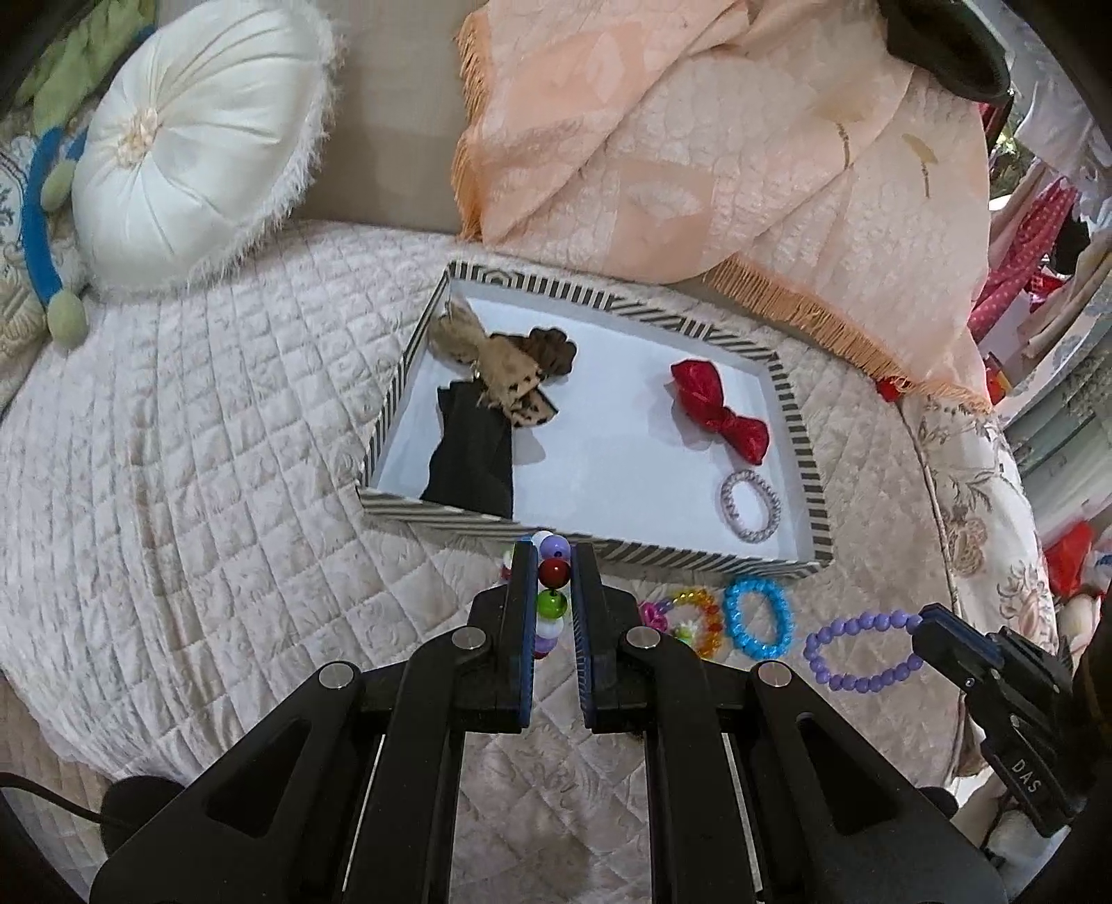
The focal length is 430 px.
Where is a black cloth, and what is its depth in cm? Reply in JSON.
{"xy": [472, 459], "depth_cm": 23.7}
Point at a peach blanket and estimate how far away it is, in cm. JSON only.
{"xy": [755, 145], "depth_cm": 31.2}
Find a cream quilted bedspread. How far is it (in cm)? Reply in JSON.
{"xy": [191, 551], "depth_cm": 19.6}
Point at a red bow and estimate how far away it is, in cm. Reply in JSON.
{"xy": [696, 377], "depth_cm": 33.9}
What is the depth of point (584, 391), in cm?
33.3
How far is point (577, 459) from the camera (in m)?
0.298
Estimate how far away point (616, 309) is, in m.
0.365
